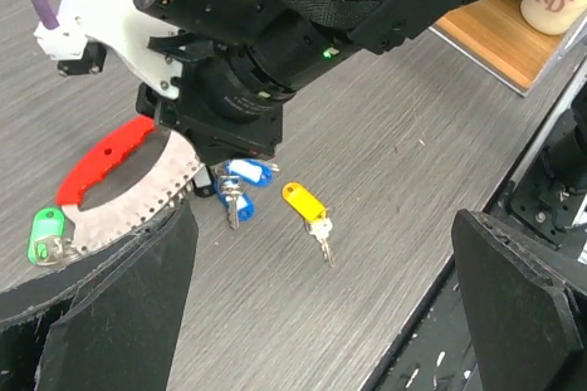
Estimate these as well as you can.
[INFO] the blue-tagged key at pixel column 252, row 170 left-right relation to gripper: Left
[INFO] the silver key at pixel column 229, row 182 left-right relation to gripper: Left
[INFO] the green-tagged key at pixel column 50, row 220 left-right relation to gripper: Left
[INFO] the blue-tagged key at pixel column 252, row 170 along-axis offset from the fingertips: 19.8 centimeters
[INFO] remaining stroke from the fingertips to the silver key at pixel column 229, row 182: 19.3 centimeters
